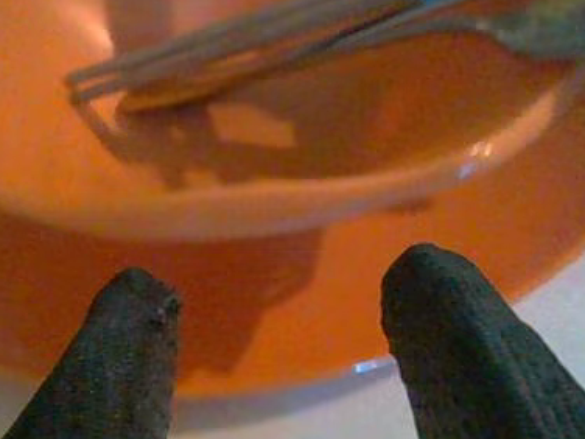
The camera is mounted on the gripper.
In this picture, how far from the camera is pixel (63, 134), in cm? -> 18.2
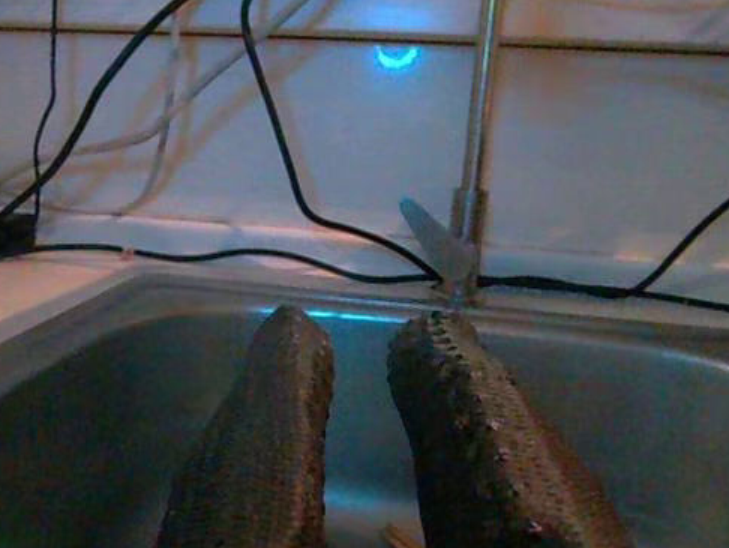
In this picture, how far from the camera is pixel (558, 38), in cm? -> 44.7
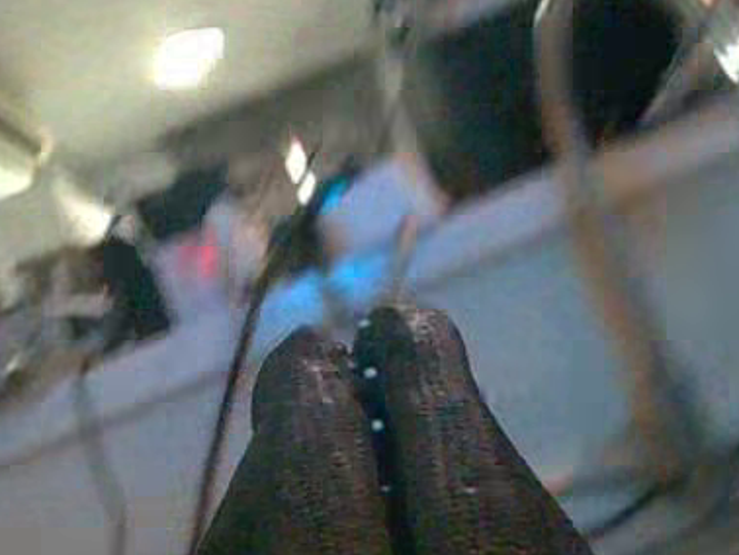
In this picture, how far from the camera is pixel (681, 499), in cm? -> 52.0
